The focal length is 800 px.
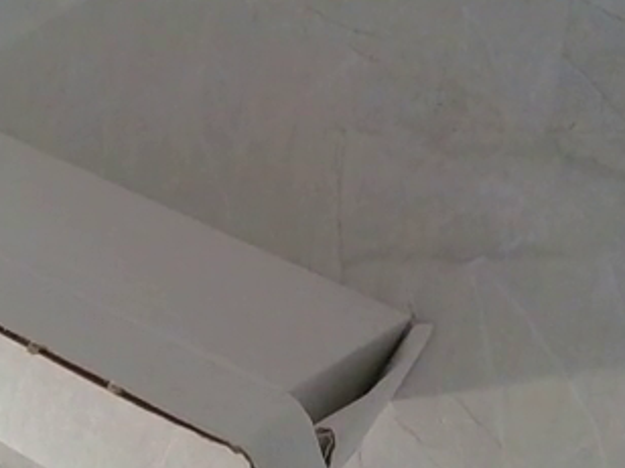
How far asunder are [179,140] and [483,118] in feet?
0.32

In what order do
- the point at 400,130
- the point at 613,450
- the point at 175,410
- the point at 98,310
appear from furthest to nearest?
the point at 400,130
the point at 613,450
the point at 98,310
the point at 175,410

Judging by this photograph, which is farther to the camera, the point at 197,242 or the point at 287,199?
the point at 287,199

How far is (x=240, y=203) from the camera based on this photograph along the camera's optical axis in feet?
0.85

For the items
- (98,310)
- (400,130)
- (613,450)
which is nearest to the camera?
(98,310)

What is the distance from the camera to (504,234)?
0.785ft

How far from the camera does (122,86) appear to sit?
272 mm

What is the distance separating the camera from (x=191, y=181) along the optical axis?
10.37 inches

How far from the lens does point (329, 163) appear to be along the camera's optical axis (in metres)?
0.25

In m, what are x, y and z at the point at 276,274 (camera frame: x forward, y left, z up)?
(0.226, 0.010, -0.012)

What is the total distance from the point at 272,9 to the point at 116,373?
0.17m

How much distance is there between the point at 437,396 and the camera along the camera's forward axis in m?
0.24

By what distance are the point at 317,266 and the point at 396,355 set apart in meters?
0.04

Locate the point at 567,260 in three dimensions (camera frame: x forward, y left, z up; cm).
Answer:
(23.5, -7.3, -0.8)

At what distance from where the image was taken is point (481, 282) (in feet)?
0.79

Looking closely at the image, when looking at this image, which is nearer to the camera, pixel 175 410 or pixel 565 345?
pixel 175 410

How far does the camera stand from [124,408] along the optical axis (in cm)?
11.4

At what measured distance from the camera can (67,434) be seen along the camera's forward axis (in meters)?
0.12

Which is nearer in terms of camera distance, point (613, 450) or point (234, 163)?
point (613, 450)

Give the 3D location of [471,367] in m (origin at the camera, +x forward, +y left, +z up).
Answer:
(0.239, -0.047, -0.040)

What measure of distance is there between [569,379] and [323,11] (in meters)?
0.14

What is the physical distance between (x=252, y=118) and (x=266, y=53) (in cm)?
2.1

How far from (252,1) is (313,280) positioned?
0.10 m
